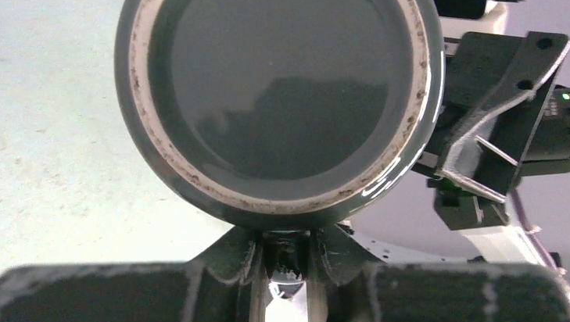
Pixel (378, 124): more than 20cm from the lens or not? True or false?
false
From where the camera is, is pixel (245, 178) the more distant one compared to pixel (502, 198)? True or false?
false
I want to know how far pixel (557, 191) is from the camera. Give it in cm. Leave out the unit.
60.2
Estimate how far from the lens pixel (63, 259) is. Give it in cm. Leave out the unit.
37.0
